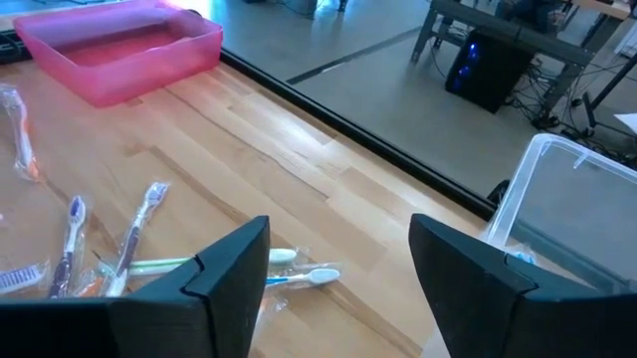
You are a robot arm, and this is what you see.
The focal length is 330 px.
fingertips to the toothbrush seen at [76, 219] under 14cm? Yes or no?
no
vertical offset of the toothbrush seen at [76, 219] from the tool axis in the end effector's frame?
down 10.0cm
